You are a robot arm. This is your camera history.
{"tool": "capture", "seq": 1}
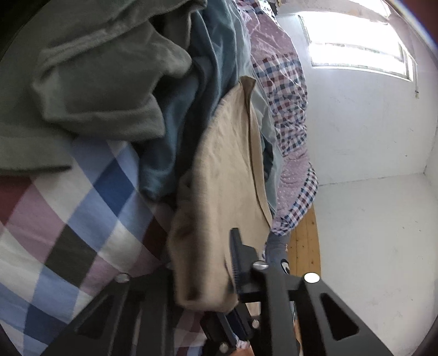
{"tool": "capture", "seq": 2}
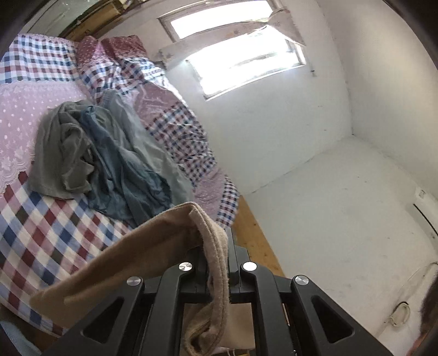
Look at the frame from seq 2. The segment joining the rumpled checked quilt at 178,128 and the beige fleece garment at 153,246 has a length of 95.5 cm.
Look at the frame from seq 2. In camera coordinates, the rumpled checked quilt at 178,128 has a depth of 94.9 cm.
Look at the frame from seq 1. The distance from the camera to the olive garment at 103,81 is 5.5 cm.
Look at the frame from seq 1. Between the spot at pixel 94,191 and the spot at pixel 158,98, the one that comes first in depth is the spot at pixel 94,191.
